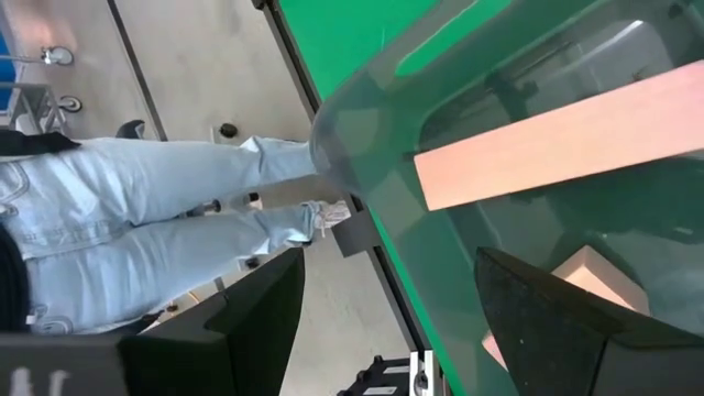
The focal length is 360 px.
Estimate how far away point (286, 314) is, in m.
0.09
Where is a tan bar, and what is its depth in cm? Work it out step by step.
Position in the image: (634, 125)
Endpoints: (557, 109), (579, 176)
Apparent size = √((579 - 557)² + (176 - 109)²) = 71 px
Physical size ≈ 2.9 cm
Distance = focal length × physical size / apparent size = 360 × 2.9 / 71 = 14.7 cm
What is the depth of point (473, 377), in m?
0.17
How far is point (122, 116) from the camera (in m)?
2.11
